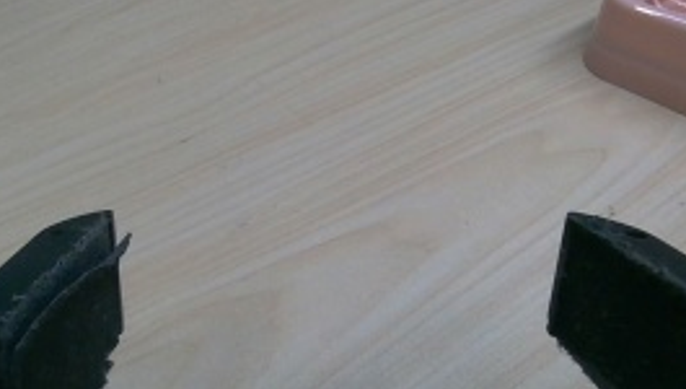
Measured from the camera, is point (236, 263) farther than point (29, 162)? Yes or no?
No.
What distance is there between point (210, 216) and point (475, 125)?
About 11.2 cm, straight-line.
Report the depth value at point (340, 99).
Looks like 25.3 cm.
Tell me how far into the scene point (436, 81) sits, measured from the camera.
Close to 25.8 cm.
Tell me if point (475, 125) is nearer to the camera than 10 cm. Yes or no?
No.
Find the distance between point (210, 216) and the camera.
Roughly 20.8 cm.
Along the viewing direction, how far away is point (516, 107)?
Roughly 24.2 cm.
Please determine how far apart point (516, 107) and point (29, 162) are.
Estimated: 21.1 cm.
